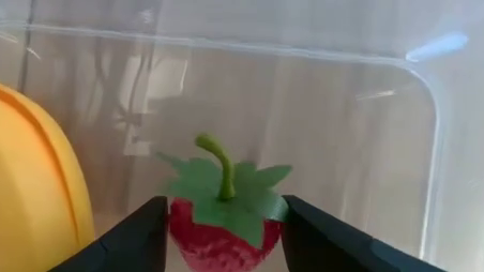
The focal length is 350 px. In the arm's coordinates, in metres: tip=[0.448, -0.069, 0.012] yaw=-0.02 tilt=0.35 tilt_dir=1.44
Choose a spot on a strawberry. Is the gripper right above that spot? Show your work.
Strawberry: at (224, 224)
Where the gripper would land: (224, 210)
Gap right in the image: about -0.003 m
Gap up in the image: about 0.000 m
Image right, in the arm's axes = (cos(yaw), sin(yaw)) = (cos(-0.02), sin(-0.02)) = (1.000, -0.020)
Image up, in the arm's axes = (-sin(yaw), cos(yaw)) = (0.020, 1.000)
Move = gap right * image right + gap up * image up = -0.003 * (1.000, -0.020) + 0.000 * (0.020, 1.000) = (-0.003, 0.000) m
Goal = tip + move = (0.448, -0.069) + (-0.003, 0.000) = (0.445, -0.069) m
Distance to move = sqrt((-0.003)^2 + 0.000^2) = 0.003 m
Lined up (within 0.02 m)? 0.003 < 0.02, so yes
